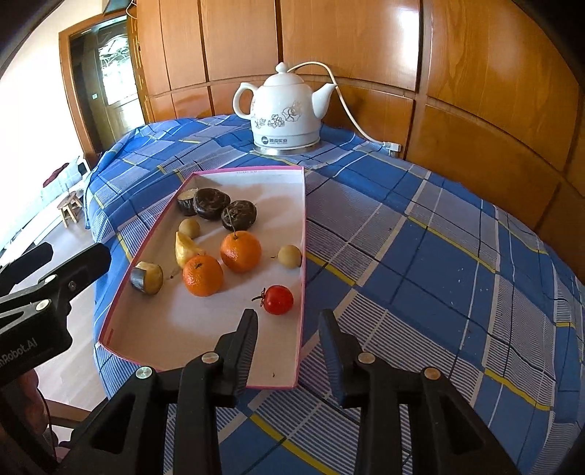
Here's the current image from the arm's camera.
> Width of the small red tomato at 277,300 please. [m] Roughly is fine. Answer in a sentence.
A grasp on the small red tomato at 277,300 requires a jaw opening of about 0.03 m.
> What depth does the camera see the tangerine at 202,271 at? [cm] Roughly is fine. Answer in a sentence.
Relative to the camera, the tangerine at 202,271 sits at a depth of 19 cm.
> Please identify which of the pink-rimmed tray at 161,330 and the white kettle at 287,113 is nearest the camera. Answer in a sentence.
The pink-rimmed tray at 161,330 and the white kettle at 287,113 differ in depth, and the closer of them is the pink-rimmed tray.
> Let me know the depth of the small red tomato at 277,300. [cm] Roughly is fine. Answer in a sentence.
From the lens, the small red tomato at 277,300 is about 18 cm away.
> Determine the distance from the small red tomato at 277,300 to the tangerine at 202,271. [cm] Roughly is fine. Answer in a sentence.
The segment joining the small red tomato at 277,300 and the tangerine at 202,271 has a length of 7 cm.
